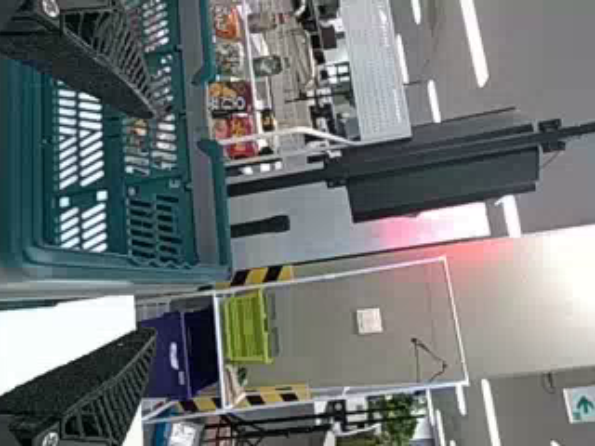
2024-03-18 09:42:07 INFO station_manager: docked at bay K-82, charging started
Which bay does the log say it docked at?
Bay K-82.
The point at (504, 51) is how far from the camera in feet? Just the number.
12.1
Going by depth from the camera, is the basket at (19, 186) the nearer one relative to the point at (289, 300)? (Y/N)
Y.
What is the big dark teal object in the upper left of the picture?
A plastic basket or crate.
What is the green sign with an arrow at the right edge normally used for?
It is normally used to show people the way to an exit.
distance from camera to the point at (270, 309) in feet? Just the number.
7.2
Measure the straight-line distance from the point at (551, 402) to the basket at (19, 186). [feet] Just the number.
12.1
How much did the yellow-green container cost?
I can't tell from the photo.
